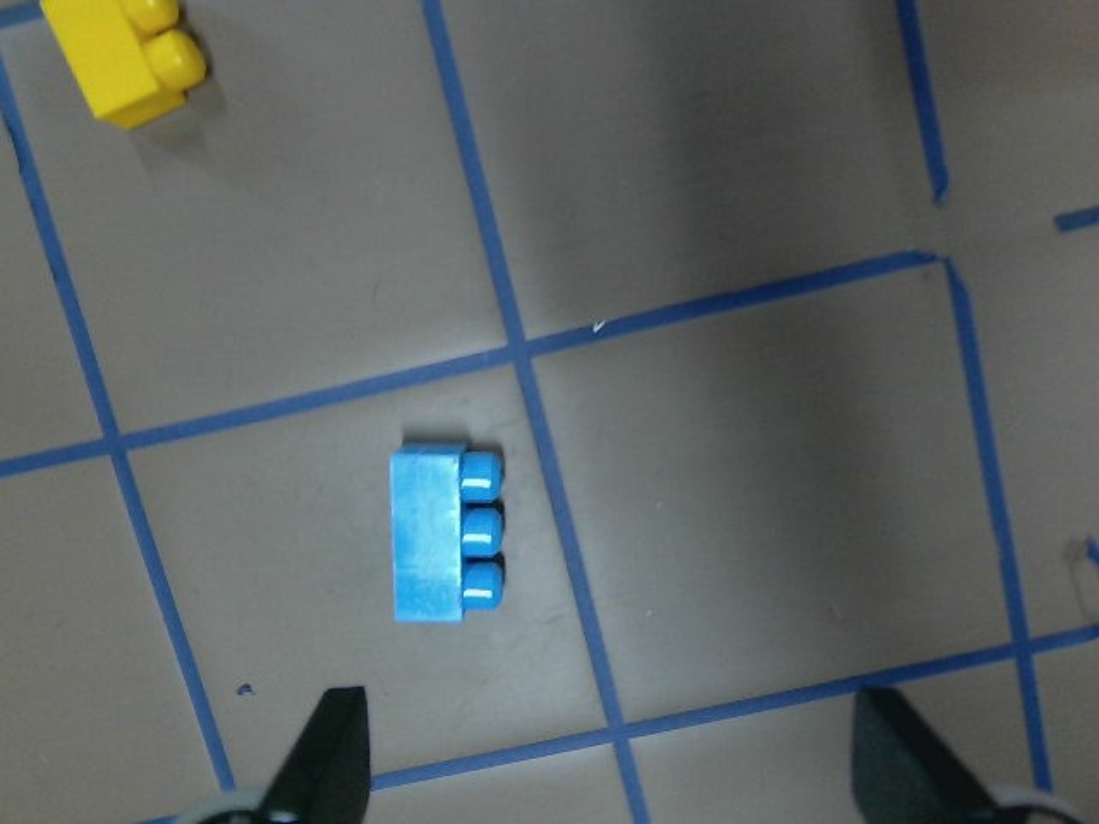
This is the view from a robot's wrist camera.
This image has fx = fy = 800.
(1) Someone named the side of the blue block @ [443, 484] that the yellow block @ [134, 64] is on and got it wrong. Which side did they name, left or right?
Solution: right
(2) Moving your eyes upward from the bottom of the picture, which do you hit first: the blue block @ [443, 484] or the yellow block @ [134, 64]?
Solution: the blue block
(3) Would 'it's to the right of the yellow block @ [134, 64]' be a correct hint for locating the blue block @ [443, 484] in this photo?
Solution: yes
